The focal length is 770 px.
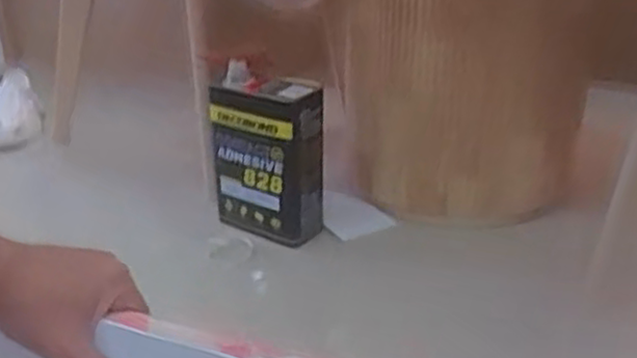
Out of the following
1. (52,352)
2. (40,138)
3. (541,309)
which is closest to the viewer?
(52,352)

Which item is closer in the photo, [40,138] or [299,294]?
[299,294]

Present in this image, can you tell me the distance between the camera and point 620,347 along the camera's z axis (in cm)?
110.3

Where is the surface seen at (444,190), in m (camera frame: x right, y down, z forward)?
(0.196, 0.020, 1.244)

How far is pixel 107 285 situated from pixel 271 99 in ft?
2.143

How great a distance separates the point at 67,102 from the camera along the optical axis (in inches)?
60.90

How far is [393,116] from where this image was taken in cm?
121.4

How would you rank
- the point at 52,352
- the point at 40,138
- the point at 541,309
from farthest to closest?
the point at 40,138 > the point at 541,309 > the point at 52,352

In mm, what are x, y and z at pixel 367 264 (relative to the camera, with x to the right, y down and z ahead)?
(74, 133, 1203)

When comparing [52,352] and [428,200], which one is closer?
[52,352]

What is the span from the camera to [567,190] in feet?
4.602

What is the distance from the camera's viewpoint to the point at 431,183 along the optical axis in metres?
1.244

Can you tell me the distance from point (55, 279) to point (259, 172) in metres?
0.694

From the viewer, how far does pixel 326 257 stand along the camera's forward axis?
1196 mm

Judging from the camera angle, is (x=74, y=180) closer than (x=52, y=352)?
No

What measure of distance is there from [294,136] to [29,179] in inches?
30.40

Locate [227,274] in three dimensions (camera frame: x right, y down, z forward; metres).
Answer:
(-0.144, 0.151, 1.191)

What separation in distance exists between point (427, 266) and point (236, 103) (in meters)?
0.382

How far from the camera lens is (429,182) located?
4.078ft

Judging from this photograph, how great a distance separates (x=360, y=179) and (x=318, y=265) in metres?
0.178

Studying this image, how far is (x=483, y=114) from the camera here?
1175mm

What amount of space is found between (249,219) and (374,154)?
0.228 meters

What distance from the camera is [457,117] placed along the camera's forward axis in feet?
3.895
